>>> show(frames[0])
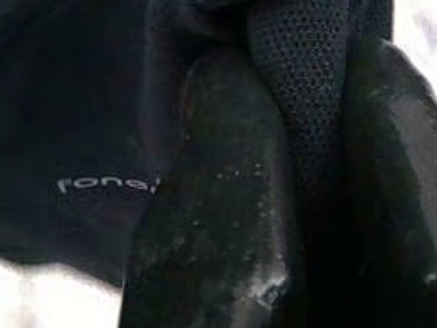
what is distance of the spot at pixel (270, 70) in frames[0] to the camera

7.6 cm

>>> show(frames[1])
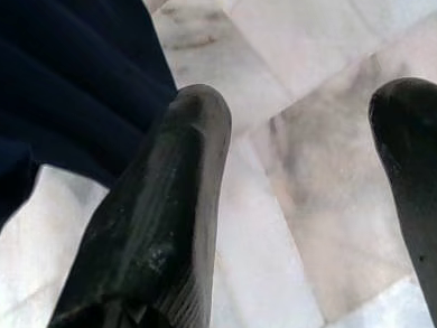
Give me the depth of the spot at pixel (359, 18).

72.7 cm

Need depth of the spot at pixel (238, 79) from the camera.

76.3 cm

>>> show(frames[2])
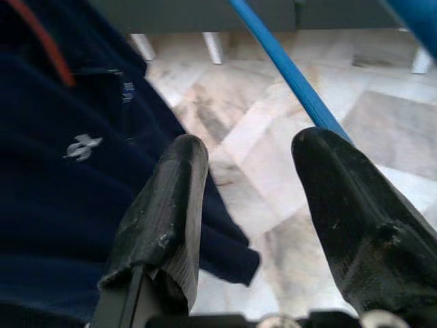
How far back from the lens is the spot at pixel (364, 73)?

91.7 cm

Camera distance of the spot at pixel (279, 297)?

65.6 cm

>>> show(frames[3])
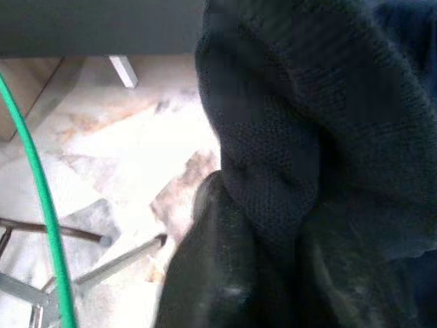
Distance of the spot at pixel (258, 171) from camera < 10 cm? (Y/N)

Y

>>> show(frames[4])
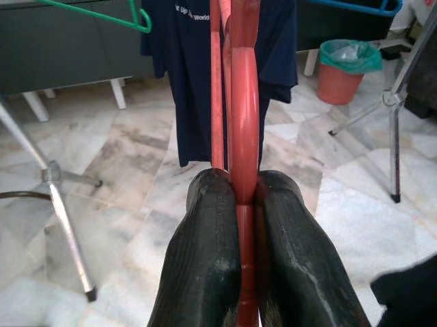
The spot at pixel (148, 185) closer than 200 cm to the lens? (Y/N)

Y

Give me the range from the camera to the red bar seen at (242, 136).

8.5 cm

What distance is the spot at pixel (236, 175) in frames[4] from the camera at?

8.6 cm

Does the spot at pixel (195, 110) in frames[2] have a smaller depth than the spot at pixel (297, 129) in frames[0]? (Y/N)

N

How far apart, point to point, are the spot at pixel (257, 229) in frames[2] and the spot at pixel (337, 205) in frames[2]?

72.5 cm

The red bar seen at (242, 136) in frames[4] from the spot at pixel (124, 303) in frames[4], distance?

82.7 cm

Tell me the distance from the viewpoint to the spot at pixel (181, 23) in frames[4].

58.5 cm

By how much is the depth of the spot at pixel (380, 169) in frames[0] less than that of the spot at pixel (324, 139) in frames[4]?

116.5 cm

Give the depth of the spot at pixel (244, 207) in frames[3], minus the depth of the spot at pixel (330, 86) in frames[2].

-86.3 cm

